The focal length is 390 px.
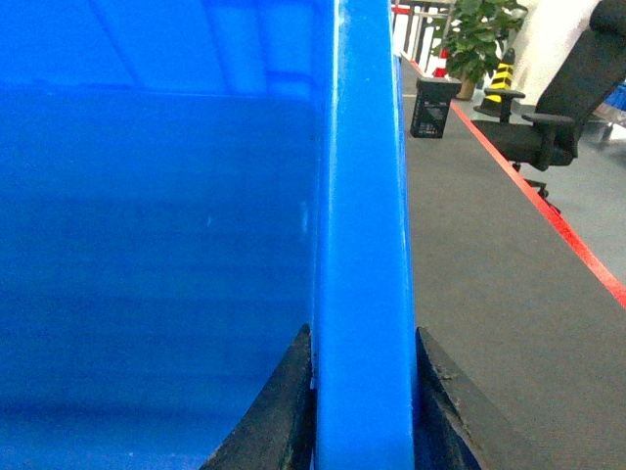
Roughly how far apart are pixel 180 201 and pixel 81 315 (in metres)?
0.09

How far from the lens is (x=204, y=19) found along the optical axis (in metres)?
0.23

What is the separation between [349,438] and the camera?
0.215ft

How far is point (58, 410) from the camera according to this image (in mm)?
214

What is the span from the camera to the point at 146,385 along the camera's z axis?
218mm

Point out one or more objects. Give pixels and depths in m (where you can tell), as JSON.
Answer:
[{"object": "small black crate", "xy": [433, 105], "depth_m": 0.967}, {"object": "office chair", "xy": [573, 93]}, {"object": "potted plant", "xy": [478, 33]}]

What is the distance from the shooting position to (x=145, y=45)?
24.3cm

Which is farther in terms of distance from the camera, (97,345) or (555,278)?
(555,278)

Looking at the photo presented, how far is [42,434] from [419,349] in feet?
0.72

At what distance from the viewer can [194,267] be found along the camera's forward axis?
0.785 feet

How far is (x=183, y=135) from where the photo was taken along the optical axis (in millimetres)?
266

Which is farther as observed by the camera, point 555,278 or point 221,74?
point 555,278

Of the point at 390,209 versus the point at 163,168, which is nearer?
the point at 390,209

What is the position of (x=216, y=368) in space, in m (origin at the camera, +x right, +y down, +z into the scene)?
(-0.058, 0.070, 0.221)

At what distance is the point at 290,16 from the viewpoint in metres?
0.21

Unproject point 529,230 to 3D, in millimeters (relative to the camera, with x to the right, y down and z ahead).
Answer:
(361, -23, 674)

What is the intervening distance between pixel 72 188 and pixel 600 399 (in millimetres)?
506

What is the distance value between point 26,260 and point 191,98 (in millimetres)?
151
